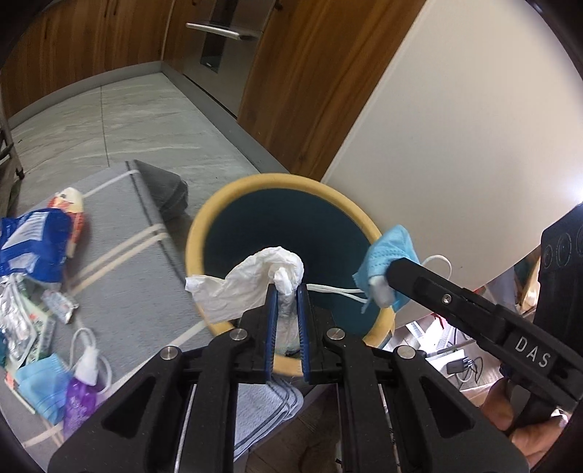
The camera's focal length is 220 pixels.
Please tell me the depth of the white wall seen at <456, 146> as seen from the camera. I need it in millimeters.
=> 202 mm
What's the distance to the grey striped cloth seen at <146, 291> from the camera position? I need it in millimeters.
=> 193 mm
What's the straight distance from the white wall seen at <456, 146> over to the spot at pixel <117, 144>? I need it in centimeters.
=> 92.6 cm
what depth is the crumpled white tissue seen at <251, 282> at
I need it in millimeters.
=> 142 mm
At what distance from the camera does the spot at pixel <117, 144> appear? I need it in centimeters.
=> 57.8 cm
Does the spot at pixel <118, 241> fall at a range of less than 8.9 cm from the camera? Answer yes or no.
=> No
